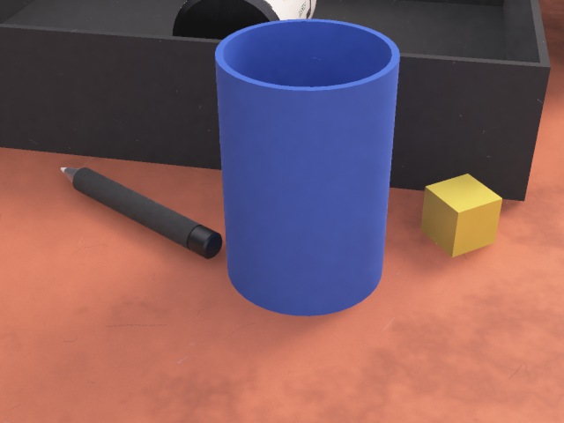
**Question:** Determine whether the marker at (146, 211) is positioned at a distance of less than 77 cm from the camera. (yes/no)
**Answer:** yes

**Question:** From this vantage point, how far off is the mug at (306, 161) (cm)?
**Answer:** 29.3

**Question:** Camera distance of the cube at (460, 214) (cm)?
**Answer:** 35.6

**Question:** Distance of the surface at (92, 66) from the lens (cm)?
**Answer:** 41.8

**Question:** I need the actual distance from the cube at (460, 214) to the marker at (146, 211), not the on-screen one. [cm]
**Answer:** 15.0

**Question:** Give me the direct distance from the mug at (306, 161) to the surface at (92, 66). [cm]
**Answer:** 17.7

